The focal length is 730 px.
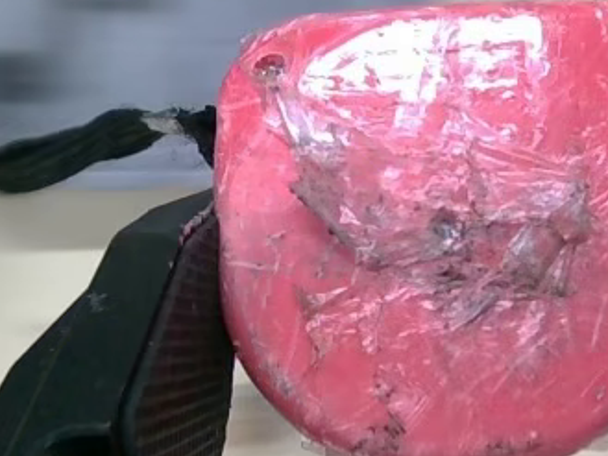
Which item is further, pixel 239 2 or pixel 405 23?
pixel 239 2

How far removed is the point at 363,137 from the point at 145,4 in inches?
4.79

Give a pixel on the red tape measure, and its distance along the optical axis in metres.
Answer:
[449, 229], 0.082 metres

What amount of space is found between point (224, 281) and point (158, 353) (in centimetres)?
1.9

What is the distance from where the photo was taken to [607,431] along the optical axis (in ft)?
0.262

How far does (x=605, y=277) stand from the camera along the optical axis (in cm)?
8.0

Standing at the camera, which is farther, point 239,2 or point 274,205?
point 239,2

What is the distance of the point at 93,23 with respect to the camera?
182 mm

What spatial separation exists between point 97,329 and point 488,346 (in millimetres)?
41

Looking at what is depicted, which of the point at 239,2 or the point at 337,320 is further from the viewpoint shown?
the point at 239,2

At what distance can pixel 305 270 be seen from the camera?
0.084 metres

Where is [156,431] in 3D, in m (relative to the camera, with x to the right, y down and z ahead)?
(-0.013, 0.018, 0.068)

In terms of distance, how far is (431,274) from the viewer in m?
0.082

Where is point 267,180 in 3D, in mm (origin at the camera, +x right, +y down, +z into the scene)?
(-4, -6, 87)

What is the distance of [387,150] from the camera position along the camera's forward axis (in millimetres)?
84

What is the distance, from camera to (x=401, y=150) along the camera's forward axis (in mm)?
84

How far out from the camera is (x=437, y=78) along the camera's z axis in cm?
8.5

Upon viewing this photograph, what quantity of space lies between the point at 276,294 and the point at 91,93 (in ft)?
0.383
